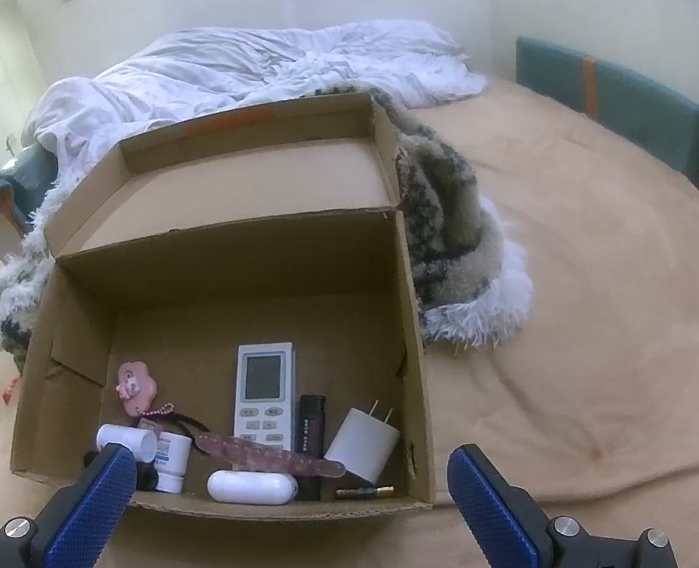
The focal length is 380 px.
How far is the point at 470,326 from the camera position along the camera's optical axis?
0.32 m

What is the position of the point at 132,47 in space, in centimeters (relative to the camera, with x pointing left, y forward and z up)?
(87.3, 120.6, 108.7)

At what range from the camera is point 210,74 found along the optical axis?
1127mm

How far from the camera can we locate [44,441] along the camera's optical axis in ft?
0.65

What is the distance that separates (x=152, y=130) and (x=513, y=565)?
1.503ft

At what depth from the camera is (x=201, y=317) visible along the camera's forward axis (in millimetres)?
323

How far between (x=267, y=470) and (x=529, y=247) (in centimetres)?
39.1

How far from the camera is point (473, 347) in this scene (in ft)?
1.06

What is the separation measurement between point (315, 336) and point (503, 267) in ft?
0.63

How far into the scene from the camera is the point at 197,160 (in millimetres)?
373

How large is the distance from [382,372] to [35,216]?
0.49 metres

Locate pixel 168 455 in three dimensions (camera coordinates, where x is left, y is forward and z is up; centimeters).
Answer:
(13.5, 23.7, -12.7)

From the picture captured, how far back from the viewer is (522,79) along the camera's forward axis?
1.23 m

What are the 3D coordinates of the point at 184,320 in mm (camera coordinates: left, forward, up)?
(151, 323, -32)

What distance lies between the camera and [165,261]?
270mm

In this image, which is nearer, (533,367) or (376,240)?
(376,240)

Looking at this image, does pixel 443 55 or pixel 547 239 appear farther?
pixel 443 55

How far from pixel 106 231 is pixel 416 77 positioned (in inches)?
40.12

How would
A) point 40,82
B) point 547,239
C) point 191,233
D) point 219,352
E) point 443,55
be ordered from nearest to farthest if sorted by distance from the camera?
point 191,233 < point 219,352 < point 547,239 < point 443,55 < point 40,82

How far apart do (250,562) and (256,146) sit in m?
0.38

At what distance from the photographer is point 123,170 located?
366 mm

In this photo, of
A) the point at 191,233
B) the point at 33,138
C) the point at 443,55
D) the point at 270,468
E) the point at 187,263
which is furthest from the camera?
the point at 443,55

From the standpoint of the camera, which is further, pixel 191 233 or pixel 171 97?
pixel 171 97
